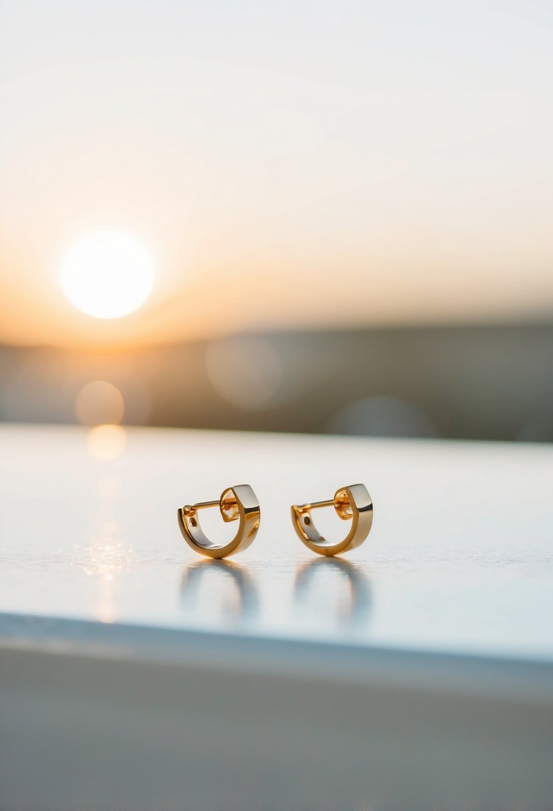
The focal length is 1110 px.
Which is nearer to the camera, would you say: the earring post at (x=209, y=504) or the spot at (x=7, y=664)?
The spot at (x=7, y=664)
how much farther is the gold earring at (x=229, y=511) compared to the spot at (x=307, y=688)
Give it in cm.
5 cm
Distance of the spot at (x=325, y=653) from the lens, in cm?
12 cm
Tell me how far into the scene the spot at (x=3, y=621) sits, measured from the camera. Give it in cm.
12 cm
